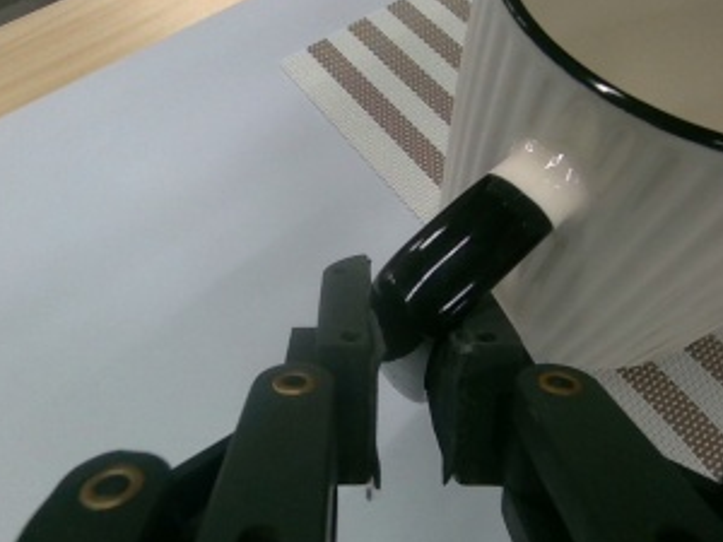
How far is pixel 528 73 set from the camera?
6.7cm

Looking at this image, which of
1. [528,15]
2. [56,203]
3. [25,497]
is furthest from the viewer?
[56,203]

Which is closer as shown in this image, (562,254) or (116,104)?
(562,254)

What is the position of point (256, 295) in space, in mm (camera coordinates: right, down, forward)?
(-38, 9, 187)

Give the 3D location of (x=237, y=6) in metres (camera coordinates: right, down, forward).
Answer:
(-0.062, -0.132, 0.257)

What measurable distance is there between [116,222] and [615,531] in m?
0.20

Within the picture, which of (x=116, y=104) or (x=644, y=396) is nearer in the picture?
(x=644, y=396)

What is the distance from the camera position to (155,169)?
8.42 inches

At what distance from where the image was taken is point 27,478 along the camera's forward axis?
16.2 cm

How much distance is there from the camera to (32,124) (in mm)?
228

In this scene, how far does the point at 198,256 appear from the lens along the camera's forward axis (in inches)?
7.69

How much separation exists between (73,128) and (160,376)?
12.6 cm

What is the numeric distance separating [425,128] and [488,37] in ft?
0.48

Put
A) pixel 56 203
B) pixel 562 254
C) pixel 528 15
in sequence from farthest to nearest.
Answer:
pixel 56 203, pixel 562 254, pixel 528 15

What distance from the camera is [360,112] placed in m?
0.22

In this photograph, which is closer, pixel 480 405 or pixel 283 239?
pixel 480 405

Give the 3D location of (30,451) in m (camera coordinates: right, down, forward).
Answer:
(-0.107, 0.058, 0.165)

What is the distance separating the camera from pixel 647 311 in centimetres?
9.2

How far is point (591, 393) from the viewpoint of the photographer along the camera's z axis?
0.227ft

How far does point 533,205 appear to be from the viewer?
0.239ft

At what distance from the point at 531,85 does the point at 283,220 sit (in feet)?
0.47

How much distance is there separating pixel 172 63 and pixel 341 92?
8.3cm

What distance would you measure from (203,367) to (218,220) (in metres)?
0.06
